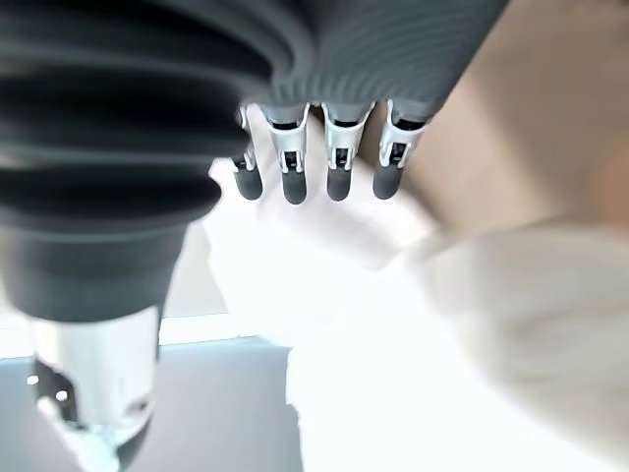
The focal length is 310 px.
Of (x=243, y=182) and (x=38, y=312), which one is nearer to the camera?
(x=38, y=312)

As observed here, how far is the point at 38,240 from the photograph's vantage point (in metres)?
0.069

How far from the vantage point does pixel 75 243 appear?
7.4cm

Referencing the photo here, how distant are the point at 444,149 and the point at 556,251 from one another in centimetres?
11.7

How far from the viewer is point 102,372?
105 millimetres

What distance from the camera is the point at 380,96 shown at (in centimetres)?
8.0

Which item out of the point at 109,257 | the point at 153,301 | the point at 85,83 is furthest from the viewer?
the point at 153,301

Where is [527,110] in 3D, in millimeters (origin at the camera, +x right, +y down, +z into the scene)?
(155, -96, 212)

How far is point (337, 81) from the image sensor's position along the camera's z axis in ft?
0.237

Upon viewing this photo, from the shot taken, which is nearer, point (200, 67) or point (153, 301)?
point (200, 67)

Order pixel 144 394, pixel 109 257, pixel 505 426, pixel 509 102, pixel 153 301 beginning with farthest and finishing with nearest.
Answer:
pixel 509 102
pixel 505 426
pixel 144 394
pixel 153 301
pixel 109 257

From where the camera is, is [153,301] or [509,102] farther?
[509,102]

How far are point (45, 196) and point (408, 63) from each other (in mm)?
77

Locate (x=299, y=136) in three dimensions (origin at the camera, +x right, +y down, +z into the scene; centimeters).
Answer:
(0.0, -5.4, 14.5)

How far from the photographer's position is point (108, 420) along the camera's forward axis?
0.121 m

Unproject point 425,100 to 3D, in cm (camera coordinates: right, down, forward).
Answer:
(3.3, -4.0, 8.2)

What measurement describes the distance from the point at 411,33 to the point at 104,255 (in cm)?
8.5

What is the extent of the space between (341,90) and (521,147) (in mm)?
203

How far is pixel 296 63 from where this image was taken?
0.211ft

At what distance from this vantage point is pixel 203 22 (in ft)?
0.160

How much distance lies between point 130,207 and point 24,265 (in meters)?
0.041

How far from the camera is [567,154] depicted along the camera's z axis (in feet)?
0.676

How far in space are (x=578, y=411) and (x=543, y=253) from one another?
0.073m
